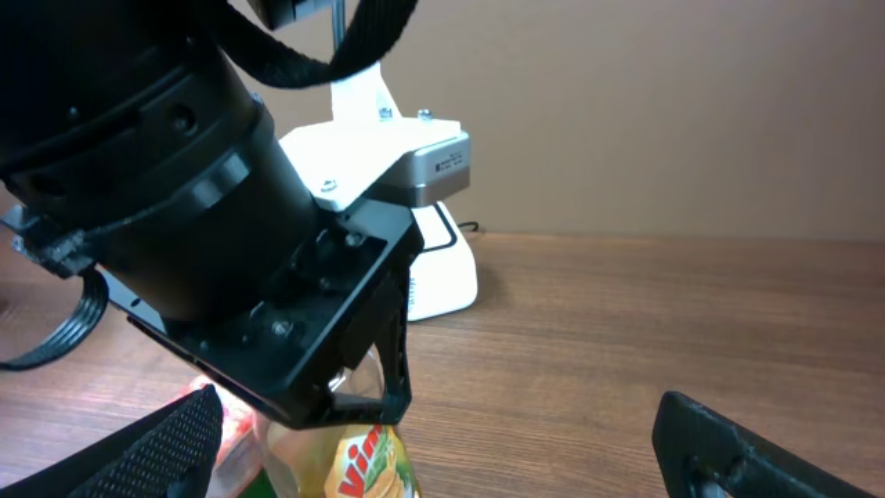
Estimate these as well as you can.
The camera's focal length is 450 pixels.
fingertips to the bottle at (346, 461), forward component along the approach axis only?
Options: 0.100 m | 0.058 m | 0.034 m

0.058 m

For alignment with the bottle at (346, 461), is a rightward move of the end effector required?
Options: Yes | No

No

